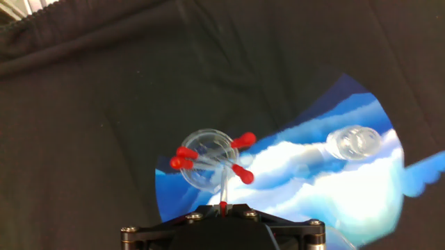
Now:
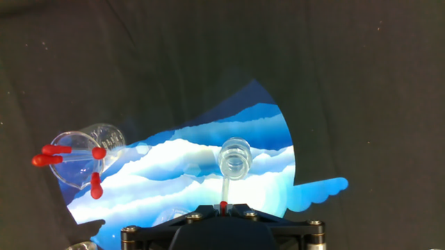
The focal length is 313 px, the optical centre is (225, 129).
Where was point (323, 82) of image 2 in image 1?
[405, 65]
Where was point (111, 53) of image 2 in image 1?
[207, 71]
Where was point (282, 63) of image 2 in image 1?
[365, 54]
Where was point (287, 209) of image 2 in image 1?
[403, 195]
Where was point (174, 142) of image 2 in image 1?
[278, 146]
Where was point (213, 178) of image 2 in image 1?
[323, 177]
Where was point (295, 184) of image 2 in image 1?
[405, 167]
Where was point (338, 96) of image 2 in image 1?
[421, 76]
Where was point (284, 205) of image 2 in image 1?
[398, 191]
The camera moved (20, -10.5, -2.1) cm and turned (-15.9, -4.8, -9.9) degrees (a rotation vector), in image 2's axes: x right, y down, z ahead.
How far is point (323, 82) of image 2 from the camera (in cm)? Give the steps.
In image 1: (405, 65)
Lens distortion: small
With the camera's turn undone = (405, 65) rotated by (15.9, 4.8, 9.9) degrees = (479, 1)
Disparity in x = 479 - 323 = 156 px
Pixels from centre = 479 - 225 = 254 px
Depth = (focal length * move right - pixels from centre * move ahead) / disparity = (313 * 20 - 254 * (-2.1)) / 156 = (6260 - (-533.4)) / 156 = 6793.4 / 156 = 43.5 cm
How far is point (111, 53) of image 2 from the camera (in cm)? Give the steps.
In image 1: (207, 71)
Lens distortion: small
With the camera's turn undone = (207, 71) rotated by (15.9, 4.8, 9.9) degrees = (252, -26)
Disparity in x = 252 - 111 = 141 px
Pixels from centre = 252 - 225 = 27 px
Depth = (focal length * move right - pixels from centre * move ahead) / disparity = (313 * 20 - 27 * (-2.1)) / 141 = (6260 - (-56.7)) / 141 = 6316.7 / 141 = 44.8 cm
